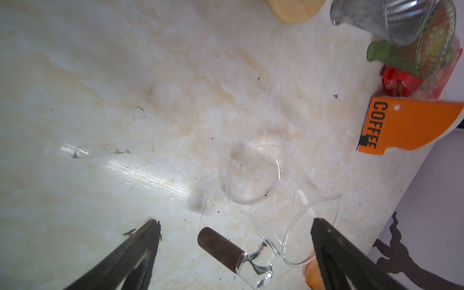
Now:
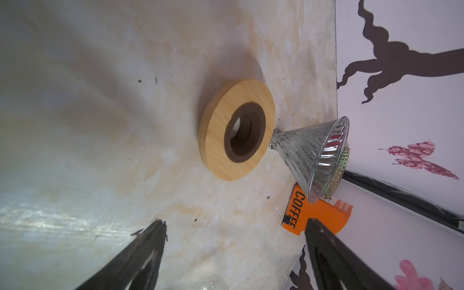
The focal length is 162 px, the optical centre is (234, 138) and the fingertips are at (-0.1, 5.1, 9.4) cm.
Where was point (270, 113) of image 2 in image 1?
out of view
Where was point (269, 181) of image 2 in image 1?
[336, 73]
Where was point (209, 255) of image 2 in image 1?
[273, 131]
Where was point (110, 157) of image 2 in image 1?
out of view
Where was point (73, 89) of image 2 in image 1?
out of view
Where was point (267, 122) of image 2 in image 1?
out of view
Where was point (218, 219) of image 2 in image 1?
[280, 92]
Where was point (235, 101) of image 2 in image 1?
out of view
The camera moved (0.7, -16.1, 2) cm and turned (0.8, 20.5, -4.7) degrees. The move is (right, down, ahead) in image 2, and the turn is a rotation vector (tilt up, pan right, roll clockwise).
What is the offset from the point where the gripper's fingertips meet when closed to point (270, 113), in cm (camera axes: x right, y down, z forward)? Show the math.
Match in image 1: out of view, so can't triangulate
Depth by eye ≈ 18.6 cm
Right of the camera ≈ 4.1 cm
Down from the camera ≈ -2.7 cm
From the fingertips = (right, down, depth) − fingertips = (4.1, -2.7, 18.6) − (-0.1, 5.1, 9.4) = (4.2, -7.8, 9.2) cm
Would the fingertips close on that exact spot? no
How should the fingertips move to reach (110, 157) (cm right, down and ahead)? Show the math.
Match in image 1: out of view, so can't triangulate
Depth by eye ≈ 11.4 cm
Right of the camera = (x − centre x) × depth / focal length = (110 − 234) × 11.4 / 162 = -8.7 cm
Down from the camera = (y − centre y) × depth / focal length = (157 − 138) × 11.4 / 162 = 1.3 cm
From the fingertips = (right, down, depth) − fingertips = (-8.7, 1.3, 11.4) − (-0.1, 5.1, 9.4) = (-8.6, -3.8, 2.0) cm
Would the fingertips close on that exact spot? no
